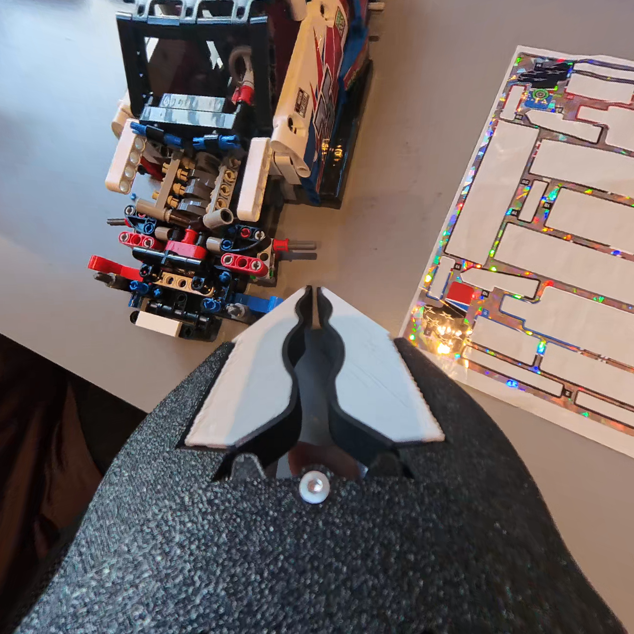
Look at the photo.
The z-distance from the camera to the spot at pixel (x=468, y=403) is 7.3 cm.
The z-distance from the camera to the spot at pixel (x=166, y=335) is 16.5 cm.
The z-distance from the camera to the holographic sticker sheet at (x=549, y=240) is 14.0 cm.
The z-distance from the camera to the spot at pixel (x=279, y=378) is 8.1 cm.
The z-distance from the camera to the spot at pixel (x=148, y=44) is 13.0 cm.
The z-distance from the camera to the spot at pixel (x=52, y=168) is 20.1 cm.
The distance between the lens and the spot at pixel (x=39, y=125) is 21.1 cm.
